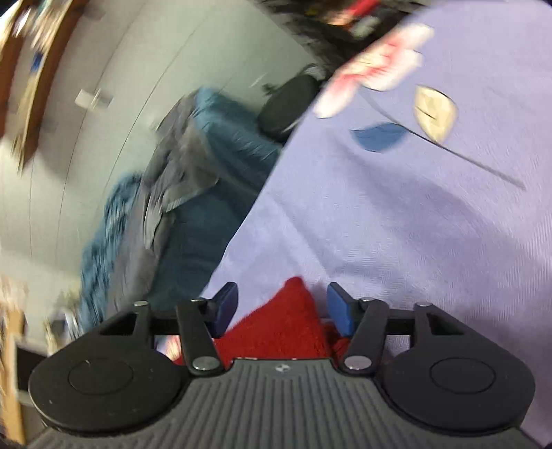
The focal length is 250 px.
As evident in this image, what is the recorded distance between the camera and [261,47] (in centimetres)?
99.1

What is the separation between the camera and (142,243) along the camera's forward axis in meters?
0.808

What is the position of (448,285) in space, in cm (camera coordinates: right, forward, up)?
(10.7, 13.3, -3.8)

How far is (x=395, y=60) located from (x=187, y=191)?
2.001ft

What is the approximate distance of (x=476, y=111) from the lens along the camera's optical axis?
0.120m

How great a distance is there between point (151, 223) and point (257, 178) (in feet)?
1.204

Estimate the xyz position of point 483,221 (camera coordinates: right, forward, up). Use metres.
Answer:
(0.116, 0.112, 0.002)

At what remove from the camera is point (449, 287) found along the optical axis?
13.3 cm

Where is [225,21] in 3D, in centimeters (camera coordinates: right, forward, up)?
(-22.4, 86.8, 87.5)

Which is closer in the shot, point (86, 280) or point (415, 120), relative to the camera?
point (415, 120)

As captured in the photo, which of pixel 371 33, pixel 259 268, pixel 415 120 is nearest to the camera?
pixel 415 120

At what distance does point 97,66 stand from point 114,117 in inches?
11.92

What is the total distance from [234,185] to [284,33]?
78.5 centimetres

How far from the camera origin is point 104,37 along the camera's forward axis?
764 millimetres

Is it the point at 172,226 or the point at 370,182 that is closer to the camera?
the point at 370,182

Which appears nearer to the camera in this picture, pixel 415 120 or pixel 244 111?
pixel 415 120

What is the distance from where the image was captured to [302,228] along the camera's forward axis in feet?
0.837

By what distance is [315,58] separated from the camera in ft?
3.430

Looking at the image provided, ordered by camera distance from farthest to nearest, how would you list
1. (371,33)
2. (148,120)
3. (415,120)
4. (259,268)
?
(148,120)
(371,33)
(259,268)
(415,120)

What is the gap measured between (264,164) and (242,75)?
1.897ft

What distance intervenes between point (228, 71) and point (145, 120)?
48.6cm

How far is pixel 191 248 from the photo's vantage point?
833 mm

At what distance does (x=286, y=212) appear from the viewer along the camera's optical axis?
27.8 centimetres
